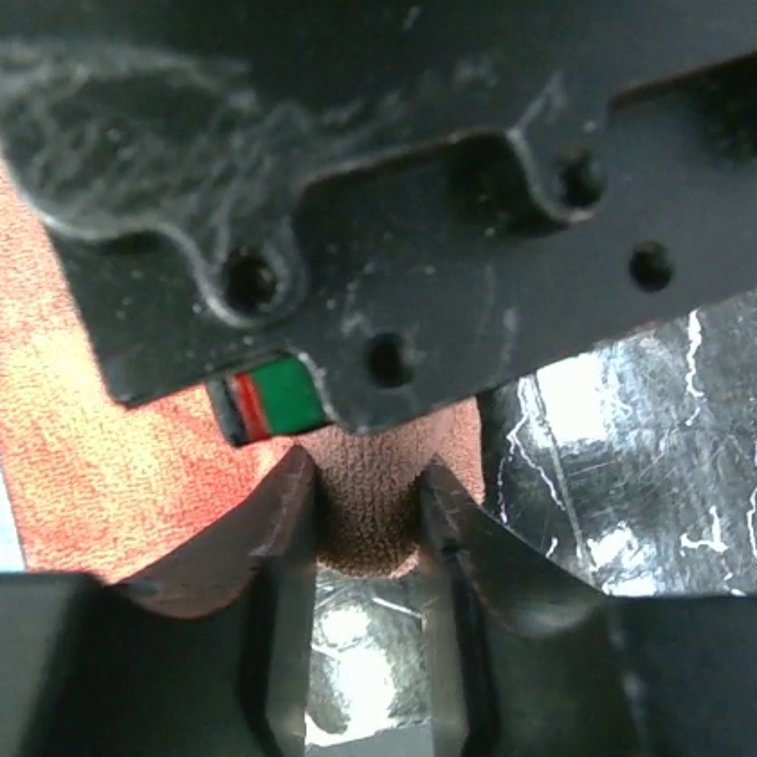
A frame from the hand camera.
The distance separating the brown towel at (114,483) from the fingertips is 6cm.
